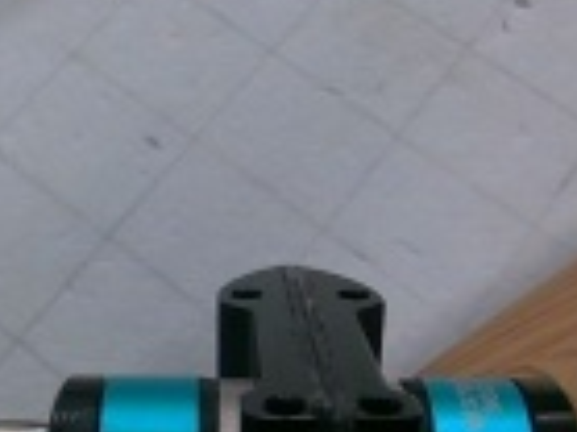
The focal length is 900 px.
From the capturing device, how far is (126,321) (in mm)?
123

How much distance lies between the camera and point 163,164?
13.4 cm

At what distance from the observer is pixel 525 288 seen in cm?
13.1

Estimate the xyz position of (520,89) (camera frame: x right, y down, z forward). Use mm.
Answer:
(35, -19, 144)

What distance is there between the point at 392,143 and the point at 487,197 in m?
0.016

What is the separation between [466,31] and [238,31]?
3.6cm

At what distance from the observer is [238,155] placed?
135 mm

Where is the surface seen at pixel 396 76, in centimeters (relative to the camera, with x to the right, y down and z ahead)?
(1.6, -2.1, 14.3)

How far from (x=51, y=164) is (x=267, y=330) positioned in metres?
0.061

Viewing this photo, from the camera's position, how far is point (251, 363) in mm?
86

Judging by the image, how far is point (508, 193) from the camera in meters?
0.137

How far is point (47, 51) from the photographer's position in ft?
0.459

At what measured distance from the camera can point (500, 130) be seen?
141mm

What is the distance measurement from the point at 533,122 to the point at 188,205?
5.4 centimetres

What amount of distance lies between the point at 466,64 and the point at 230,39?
0.037m

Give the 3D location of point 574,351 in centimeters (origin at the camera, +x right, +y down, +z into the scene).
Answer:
(3.2, 1.5, 10.4)

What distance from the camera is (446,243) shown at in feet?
0.435
